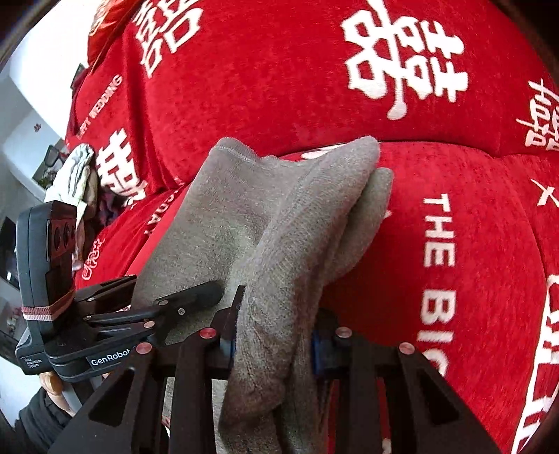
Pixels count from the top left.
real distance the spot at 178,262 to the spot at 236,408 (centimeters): 12.5
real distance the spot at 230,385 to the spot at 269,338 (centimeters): 2.4
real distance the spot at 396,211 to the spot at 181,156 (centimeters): 45.6
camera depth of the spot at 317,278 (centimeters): 9.8
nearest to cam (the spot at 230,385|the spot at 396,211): spot at 230,385
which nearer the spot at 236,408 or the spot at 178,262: spot at 236,408
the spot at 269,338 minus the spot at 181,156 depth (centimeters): -36.9
